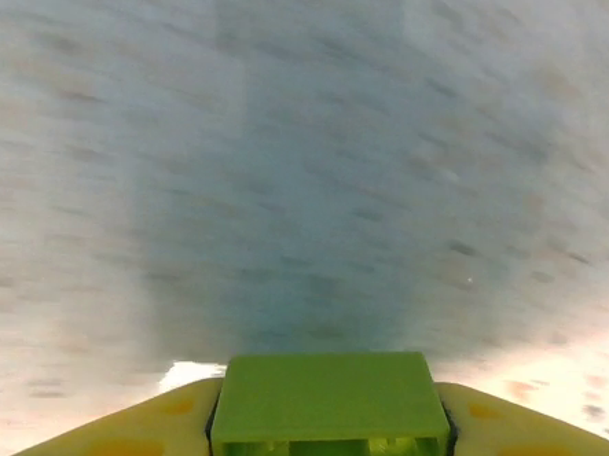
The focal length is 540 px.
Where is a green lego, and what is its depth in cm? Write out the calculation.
Pixel: (329, 415)
Edges: (212, 449), (447, 449)
Apparent size = 447 - 212 = 235 px
True size ~ 3.0 cm
Depth = focal length * true size / apparent size = 540 * 3.0 / 235 = 6.9 cm
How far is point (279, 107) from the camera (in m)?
0.089
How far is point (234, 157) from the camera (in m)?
0.091
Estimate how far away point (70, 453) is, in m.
0.065
